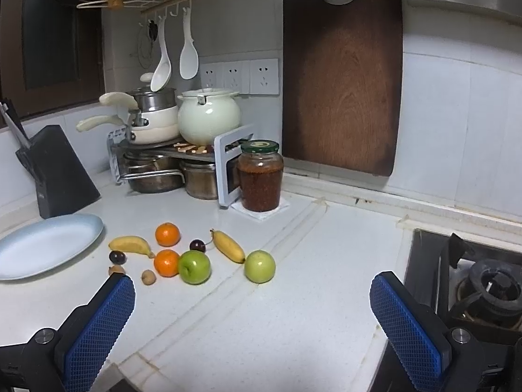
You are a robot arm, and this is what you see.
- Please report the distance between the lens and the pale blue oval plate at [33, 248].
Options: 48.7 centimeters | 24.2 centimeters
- 48.7 centimeters
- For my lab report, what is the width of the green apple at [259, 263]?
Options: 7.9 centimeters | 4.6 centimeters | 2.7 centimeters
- 4.6 centimeters
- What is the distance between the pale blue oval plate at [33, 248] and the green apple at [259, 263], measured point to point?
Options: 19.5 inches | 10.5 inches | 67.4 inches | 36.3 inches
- 19.5 inches
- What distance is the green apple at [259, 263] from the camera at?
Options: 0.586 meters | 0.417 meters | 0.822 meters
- 0.417 meters
